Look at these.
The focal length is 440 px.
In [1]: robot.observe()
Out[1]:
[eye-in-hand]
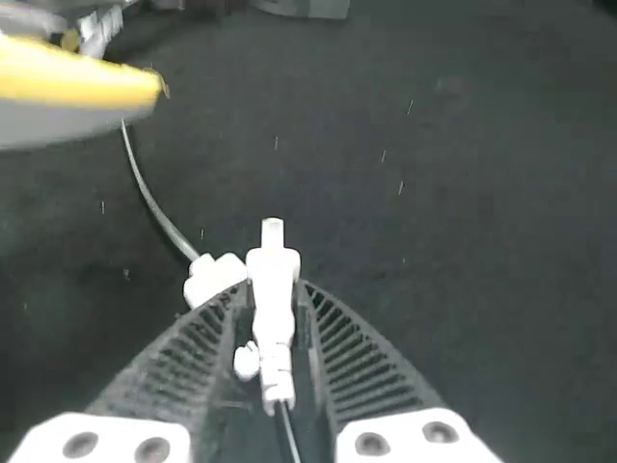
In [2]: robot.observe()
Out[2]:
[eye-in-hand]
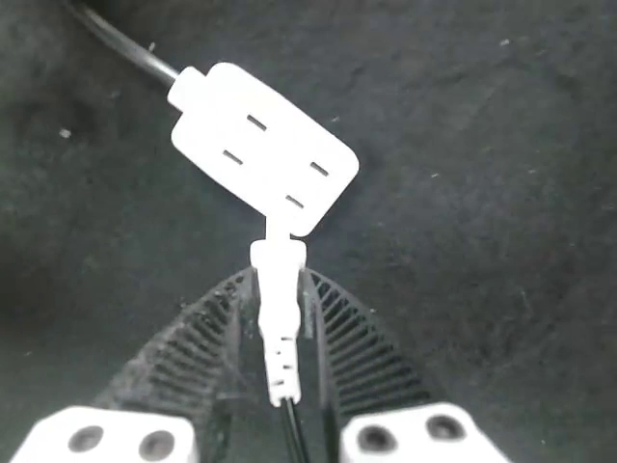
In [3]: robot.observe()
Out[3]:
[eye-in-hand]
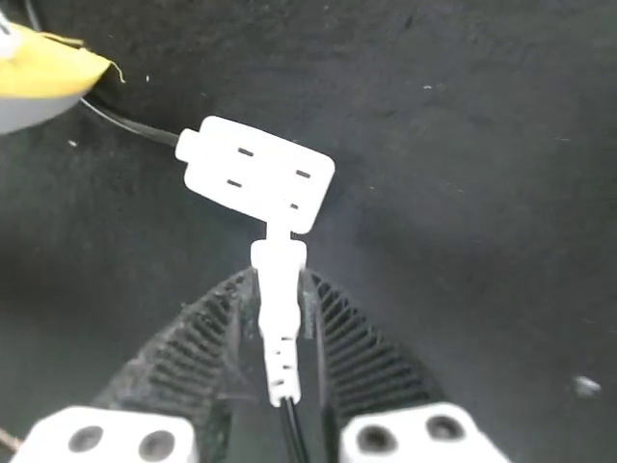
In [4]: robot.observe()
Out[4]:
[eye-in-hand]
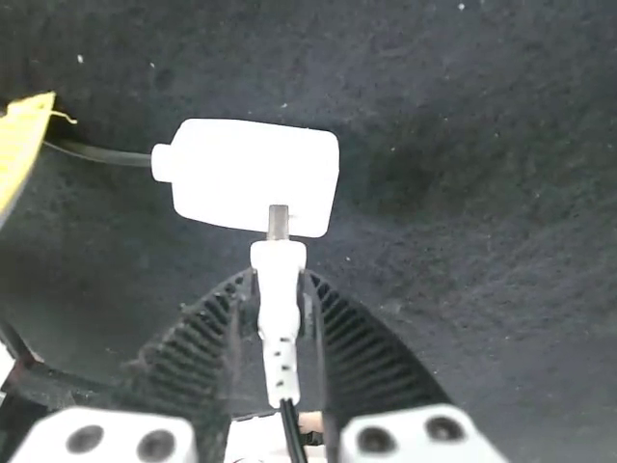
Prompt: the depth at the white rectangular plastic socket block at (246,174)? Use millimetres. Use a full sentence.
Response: The estimated depth of the white rectangular plastic socket block at (246,174) from the camera is 133 mm.

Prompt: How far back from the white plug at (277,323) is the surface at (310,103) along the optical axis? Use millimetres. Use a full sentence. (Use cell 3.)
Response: The camera's distance to the surface at (310,103) is greater than its distance to the white plug at (277,323) by 45 mm.

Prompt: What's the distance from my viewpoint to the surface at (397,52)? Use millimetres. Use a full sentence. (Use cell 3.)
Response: The camera sees the surface at (397,52) at a depth of 161 mm.

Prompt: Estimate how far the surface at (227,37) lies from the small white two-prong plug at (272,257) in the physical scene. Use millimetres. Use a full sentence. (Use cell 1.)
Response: A string stretched from the small white two-prong plug at (272,257) to the surface at (227,37) would measure 189 mm.

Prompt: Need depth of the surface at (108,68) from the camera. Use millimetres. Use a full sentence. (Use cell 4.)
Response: The distance between the lens and the surface at (108,68) is 125 mm.

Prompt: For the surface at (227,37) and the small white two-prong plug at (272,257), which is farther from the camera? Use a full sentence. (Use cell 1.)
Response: Of the pair the surface at (227,37) and the small white two-prong plug at (272,257), the one farther out is the surface at (227,37).

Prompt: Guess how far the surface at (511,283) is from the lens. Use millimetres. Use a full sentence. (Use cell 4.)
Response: The camera is separated from the surface at (511,283) by 172 mm.

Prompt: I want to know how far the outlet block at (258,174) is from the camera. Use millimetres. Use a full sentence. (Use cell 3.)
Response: The distance from the camera to the outlet block at (258,174) is 152 mm.

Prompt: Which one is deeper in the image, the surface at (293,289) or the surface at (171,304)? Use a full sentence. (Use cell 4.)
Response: Between the surface at (171,304) and the surface at (293,289), the more distant from the lens is the surface at (171,304).

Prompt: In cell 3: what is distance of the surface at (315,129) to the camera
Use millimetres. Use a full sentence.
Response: The surface at (315,129) is at a depth of 169 mm.

